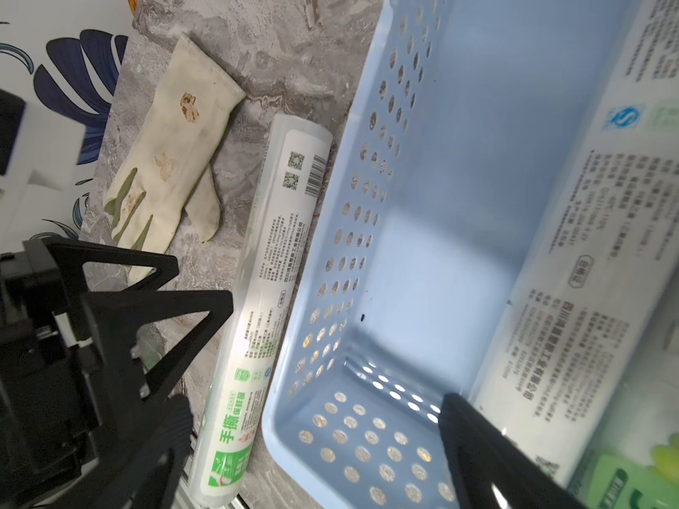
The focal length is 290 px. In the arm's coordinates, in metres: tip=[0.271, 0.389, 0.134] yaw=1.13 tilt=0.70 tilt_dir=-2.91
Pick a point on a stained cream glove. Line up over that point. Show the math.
Stained cream glove: at (170, 168)
Spot straight below the gripper: (403, 338)
Offset right in the picture ≈ -0.253 m
Offset up in the picture ≈ 0.153 m
Picture right, in the arm's axes = (cos(yaw), sin(yaw)) = (cos(1.13), sin(1.13)) = (0.427, 0.904)
Picture up, in the arm's axes = (-sin(yaw), cos(yaw)) = (-0.904, 0.427)
Move = offset right * picture right + offset up * picture up = -0.253 * (0.427, 0.904) + 0.153 * (-0.904, 0.427) = (-0.246, -0.163) m
Goal = tip + move = (0.271, 0.389) + (-0.246, -0.163) = (0.025, 0.226) m
Length of the move = sqrt((-0.246)^2 + (-0.163)^2) = 0.295 m
Lined up before moving (within 0.02 m)? 0.295 >= 0.02, so no
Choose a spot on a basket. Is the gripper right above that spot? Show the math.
Basket: at (452, 176)
Spot straight below the gripper: (403, 338)
Offset right in the picture ≈ 0.034 m
Offset up in the picture ≈ 0.104 m
Picture right, in the arm's axes = (cos(yaw), sin(yaw)) = (cos(1.13), sin(1.13)) = (0.427, 0.904)
Picture up, in the arm's axes = (-sin(yaw), cos(yaw)) = (-0.904, 0.427)
Move = offset right * picture right + offset up * picture up = 0.034 * (0.427, 0.904) + 0.104 * (-0.904, 0.427) = (-0.079, 0.075) m
Goal = tip + move = (0.271, 0.389) + (-0.079, 0.075) = (0.192, 0.464) m
Length of the move = sqrt((-0.079)^2 + 0.075^2) = 0.109 m
Lined up (within 0.02 m)? 0.109 >= 0.02, so no
